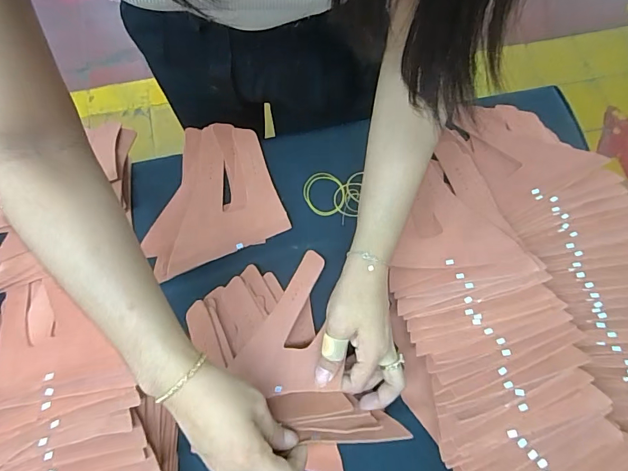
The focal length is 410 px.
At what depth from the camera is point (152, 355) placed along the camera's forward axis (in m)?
0.33

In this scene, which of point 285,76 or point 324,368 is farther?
point 285,76

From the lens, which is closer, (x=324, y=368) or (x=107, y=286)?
(x=107, y=286)

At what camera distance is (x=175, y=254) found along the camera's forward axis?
50.0 centimetres

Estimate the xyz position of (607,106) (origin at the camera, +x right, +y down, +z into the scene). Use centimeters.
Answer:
(104.7, -46.5, 140.1)

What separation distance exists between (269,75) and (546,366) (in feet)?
1.39

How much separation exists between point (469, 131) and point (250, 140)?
29.6cm

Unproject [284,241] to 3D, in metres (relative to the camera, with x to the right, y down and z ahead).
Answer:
(-0.036, 0.004, 0.512)

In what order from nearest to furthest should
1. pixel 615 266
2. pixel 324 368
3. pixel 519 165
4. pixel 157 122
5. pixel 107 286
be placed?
pixel 107 286 → pixel 324 368 → pixel 615 266 → pixel 519 165 → pixel 157 122

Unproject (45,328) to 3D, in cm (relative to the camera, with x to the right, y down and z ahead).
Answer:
(-28.6, 9.5, 45.7)

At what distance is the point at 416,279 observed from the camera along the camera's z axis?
0.45m

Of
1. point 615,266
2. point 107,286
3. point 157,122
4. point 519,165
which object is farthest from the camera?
point 157,122

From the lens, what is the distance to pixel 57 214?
301mm

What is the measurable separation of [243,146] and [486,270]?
0.33 meters

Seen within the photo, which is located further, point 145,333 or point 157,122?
point 157,122

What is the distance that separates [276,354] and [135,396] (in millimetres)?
139

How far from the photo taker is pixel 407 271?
460mm

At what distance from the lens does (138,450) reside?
40.6 cm

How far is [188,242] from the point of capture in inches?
19.84

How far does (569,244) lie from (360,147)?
270 millimetres

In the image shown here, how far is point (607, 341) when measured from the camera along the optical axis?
44.0 centimetres

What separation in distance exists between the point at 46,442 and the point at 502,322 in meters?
0.46

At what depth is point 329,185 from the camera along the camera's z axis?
532 millimetres
